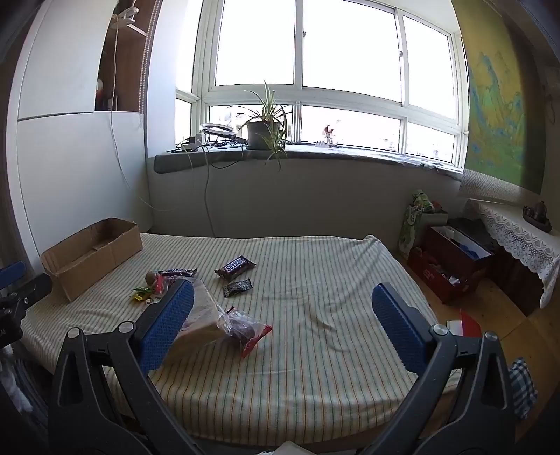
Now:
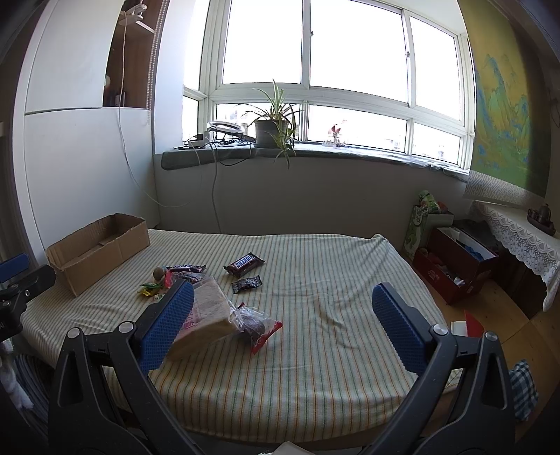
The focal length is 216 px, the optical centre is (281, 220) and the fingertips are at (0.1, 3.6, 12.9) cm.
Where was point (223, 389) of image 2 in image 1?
[213, 392]
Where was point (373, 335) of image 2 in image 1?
[365, 338]
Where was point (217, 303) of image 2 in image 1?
[206, 308]
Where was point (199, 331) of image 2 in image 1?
[189, 335]
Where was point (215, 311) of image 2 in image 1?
[204, 316]
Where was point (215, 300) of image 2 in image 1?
[204, 305]
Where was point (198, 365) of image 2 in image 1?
[189, 369]
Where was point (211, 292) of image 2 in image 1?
[201, 297]
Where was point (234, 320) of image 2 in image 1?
[222, 324]
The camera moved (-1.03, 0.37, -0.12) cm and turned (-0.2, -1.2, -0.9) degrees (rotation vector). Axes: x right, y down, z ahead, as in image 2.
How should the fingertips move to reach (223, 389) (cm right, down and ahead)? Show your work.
Same point in image 1: (213, 392)
Lens distortion: too large to triangulate
Estimated depth ≈ 17.6 cm
Right of the camera ≈ -6.3 cm
Down from the camera ≈ 18.4 cm
Offset = (right, down, depth) - fingertips = (-6.3, 18.4, 17.6) - (0.1, 3.6, 12.9) = (-6.4, 14.8, 4.7) cm
If I closed now, would that point be between the fingertips? no
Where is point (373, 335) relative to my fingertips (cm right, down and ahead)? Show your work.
Same point in image 1: (365, 338)
Lens distortion: too large to triangulate
Estimated depth ≈ 25.0 cm
Right of the camera ≈ 12.9 cm
Down from the camera ≈ 16.1 cm
Offset = (right, down, depth) - fingertips = (12.9, 16.1, 25.0) - (0.1, 3.6, 12.9) = (12.8, 12.5, 12.1) cm
If I closed now, would that point be between the fingertips? no
